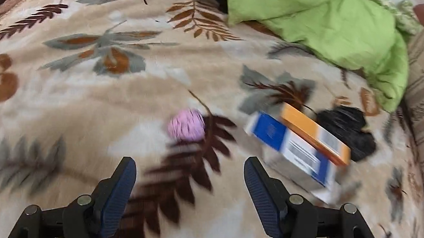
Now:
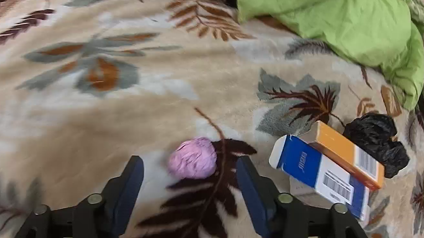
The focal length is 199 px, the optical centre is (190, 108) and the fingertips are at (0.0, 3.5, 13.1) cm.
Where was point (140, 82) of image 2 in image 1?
[147, 68]
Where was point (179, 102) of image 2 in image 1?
[177, 85]
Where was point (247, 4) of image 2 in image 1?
[236, 11]
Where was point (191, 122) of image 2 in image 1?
[185, 101]
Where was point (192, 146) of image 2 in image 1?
[187, 114]
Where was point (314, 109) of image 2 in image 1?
[288, 100]
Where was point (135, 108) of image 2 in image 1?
[143, 87]
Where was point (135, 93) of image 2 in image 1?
[143, 76]
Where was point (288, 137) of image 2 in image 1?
[260, 113]
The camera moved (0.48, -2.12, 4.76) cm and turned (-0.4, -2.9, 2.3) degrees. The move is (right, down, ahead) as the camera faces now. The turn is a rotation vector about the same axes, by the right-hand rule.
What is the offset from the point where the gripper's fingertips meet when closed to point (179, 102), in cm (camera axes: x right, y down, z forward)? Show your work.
Same point in image 1: (177, 85)
Lens distortion: small
Without the rotation = (177, 85) rotated by (0.4, 2.9, -2.3) degrees = (186, 84)
Shift in y = 84 - 102 = -18 px
Pixels from centre = 84 - 108 = -24 px
Depth = (focal length × move down - pixels from centre × move ahead) / shift = (199 × (-2.12) - (-24) × 4.76) / (-18) = (-421.88 - (-114.24)) / (-18) = -307.64 / (-18) = 17.1 cm
Right of the camera = (x - centre x) × depth / focal length = (179 - 190) × 17.1 / 199 = -0.9 cm
Down from the camera = (y - centre y) × depth / focal length = (102 - 108) × 17.1 / 199 = -0.5 cm
From the fingertips = (right, down, depth) - fingertips = (-0.9, -0.5, 17.1) - (0.0, 3.5, 13.1) = (-0.9, -4.0, 4.0) cm
If I closed now, would that point be between the fingertips? no
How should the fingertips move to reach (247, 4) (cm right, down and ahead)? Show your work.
Same point in image 1: (236, 11)
Lens distortion: too large to triangulate
Estimated depth ≈ 27.1 cm
Right of the camera ≈ 8.9 cm
Down from the camera ≈ -16.3 cm
From the fingertips = (right, down, depth) - fingertips = (8.9, -16.3, 27.1) - (0.0, 3.5, 13.1) = (8.9, -19.8, 14.0) cm
If I closed now, would that point be between the fingertips? no
